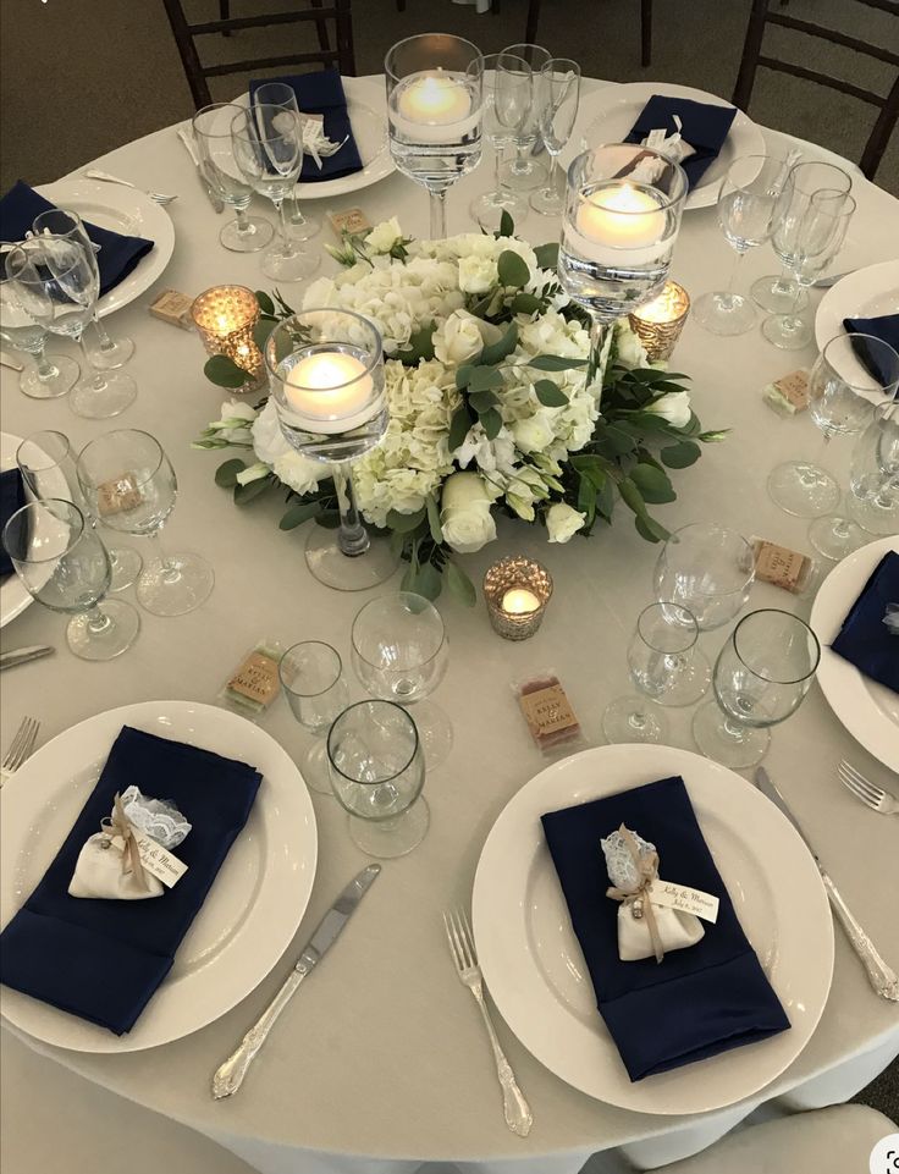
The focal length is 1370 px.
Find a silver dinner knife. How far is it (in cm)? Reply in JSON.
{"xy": [291, 984], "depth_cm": 108.4}
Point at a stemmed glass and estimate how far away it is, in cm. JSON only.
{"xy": [334, 429], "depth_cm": 112.1}
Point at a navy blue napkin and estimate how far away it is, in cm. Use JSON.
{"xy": [684, 980], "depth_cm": 105.8}
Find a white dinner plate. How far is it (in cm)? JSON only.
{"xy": [556, 954], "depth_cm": 108.8}
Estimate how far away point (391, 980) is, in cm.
109.1
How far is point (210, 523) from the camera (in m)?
1.360
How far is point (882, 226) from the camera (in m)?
1.593
